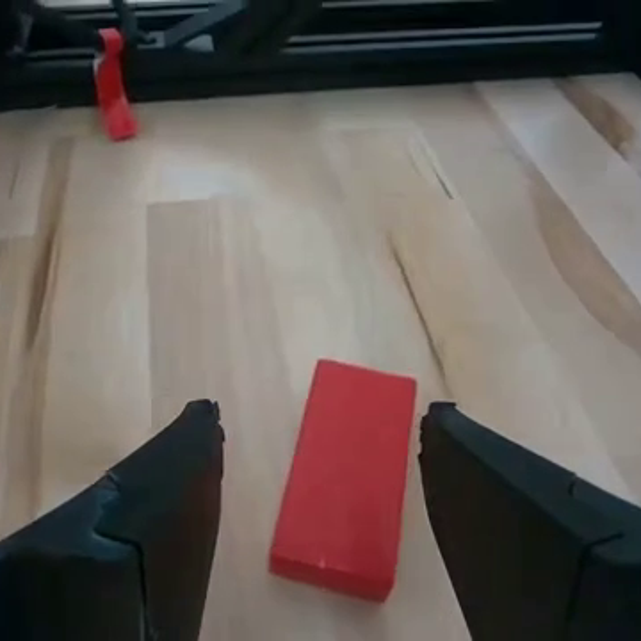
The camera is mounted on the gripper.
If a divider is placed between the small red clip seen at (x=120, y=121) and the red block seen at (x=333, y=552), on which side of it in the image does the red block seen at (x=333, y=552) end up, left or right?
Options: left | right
right

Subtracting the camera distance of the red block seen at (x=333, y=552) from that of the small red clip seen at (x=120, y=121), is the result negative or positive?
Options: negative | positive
positive

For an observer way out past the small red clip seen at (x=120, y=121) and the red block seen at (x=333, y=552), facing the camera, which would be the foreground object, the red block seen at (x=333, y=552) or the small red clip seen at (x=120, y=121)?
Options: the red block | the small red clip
the small red clip

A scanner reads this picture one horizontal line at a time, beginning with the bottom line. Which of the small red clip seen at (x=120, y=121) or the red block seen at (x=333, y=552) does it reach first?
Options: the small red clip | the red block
the red block

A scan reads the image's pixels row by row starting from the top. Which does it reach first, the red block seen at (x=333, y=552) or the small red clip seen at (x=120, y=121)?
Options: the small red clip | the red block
the small red clip

